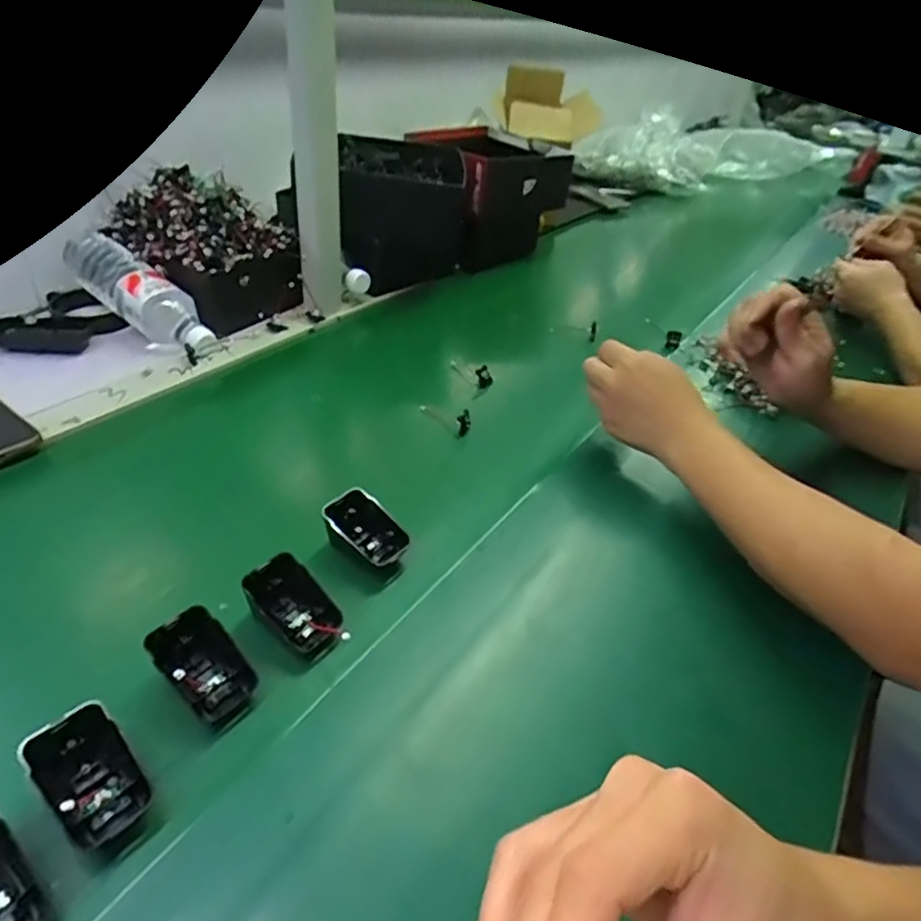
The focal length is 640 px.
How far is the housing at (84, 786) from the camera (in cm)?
35.0
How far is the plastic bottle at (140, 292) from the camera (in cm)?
78.0
